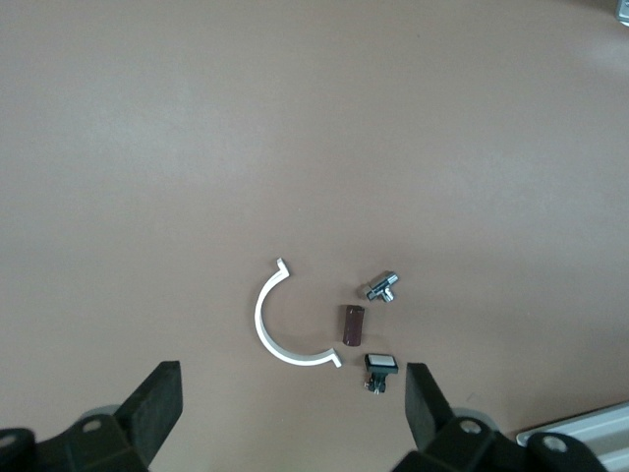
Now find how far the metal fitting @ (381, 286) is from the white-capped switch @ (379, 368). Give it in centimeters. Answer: 13.1 centimeters
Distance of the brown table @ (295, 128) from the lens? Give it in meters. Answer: 0.581 meters
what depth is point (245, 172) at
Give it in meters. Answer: 0.585 meters
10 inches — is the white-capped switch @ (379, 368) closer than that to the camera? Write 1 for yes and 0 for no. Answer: 0
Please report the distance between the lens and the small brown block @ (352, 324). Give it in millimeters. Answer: 606 millimeters
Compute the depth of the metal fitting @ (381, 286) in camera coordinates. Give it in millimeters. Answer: 606 millimeters
